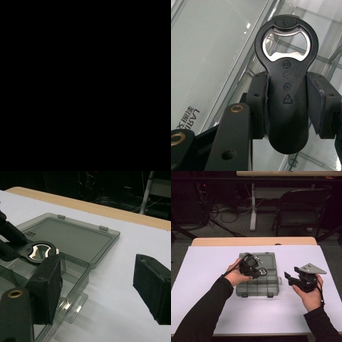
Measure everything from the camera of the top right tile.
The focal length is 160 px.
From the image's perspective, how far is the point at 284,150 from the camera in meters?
0.089

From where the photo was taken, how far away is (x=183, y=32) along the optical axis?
7.80 inches

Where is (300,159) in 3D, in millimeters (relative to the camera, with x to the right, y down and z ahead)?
(43, 72, 145)

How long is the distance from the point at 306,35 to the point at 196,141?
0.084 m

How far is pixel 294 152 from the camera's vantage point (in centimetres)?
8.8

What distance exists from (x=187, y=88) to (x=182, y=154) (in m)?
0.141

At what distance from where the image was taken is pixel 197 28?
0.195 m

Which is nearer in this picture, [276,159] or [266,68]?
[266,68]

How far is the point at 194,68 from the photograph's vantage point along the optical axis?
18.7cm

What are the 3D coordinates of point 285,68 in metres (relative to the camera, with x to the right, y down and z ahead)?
(0.018, -0.010, 0.090)

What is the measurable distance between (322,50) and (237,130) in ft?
0.440

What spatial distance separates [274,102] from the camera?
3.48 inches

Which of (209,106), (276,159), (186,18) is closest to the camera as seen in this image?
(276,159)

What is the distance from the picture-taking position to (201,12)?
7.76 inches

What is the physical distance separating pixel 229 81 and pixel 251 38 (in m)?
0.055

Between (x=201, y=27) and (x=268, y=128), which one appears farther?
(x=201, y=27)

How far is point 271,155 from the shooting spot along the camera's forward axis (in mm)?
152

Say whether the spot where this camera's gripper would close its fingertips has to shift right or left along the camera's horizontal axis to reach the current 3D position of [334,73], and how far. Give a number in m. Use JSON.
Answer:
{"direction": "right", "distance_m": 0.055}

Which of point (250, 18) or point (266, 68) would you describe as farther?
point (250, 18)

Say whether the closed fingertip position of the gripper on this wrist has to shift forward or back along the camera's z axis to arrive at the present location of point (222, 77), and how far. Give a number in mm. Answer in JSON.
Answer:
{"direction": "forward", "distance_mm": 67}

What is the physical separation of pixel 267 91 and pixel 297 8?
0.128 metres

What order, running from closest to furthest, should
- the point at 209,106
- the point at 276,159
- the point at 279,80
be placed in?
the point at 279,80 < the point at 276,159 < the point at 209,106

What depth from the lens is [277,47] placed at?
168mm

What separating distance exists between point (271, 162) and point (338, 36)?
0.148 meters

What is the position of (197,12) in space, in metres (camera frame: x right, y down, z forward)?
(-0.070, -0.089, 0.198)

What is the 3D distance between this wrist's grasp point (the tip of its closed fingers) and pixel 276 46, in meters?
0.074

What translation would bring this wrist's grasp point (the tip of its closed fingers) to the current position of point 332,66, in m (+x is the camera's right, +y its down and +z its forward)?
(0.053, -0.022, 0.042)
